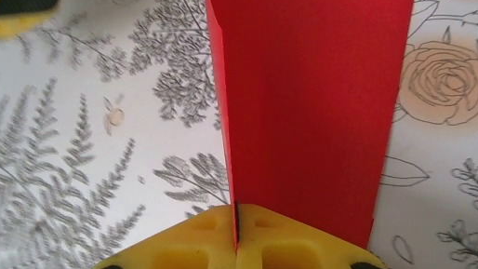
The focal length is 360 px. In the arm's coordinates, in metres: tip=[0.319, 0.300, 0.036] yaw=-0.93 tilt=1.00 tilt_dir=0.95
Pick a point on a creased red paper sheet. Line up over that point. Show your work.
Creased red paper sheet: pixel (308, 10)
Spot straight below the gripper: (267, 231)
Error right in the picture ≈ 0.024 m
Error up in the picture ≈ 0.072 m
Picture right, in the arm's axes = (cos(yaw), sin(yaw)) = (cos(-0.93), sin(-0.93)) = (0.598, -0.802)
Picture up, in the arm's axes = (-sin(yaw), cos(yaw)) = (0.802, 0.598)
Move = error right · picture right + error up · picture up = 0.024 · (0.598, -0.802) + 0.072 · (0.802, 0.598) = (0.072, 0.024) m
Goal = tip + move = (0.319, 0.300) + (0.072, 0.024) = (0.391, 0.324) m
Distance to move = √(0.072² + 0.024²) = 0.076 m
Lined up before the move (within 0.02 m)? 0.076 ≥ 0.02, so no
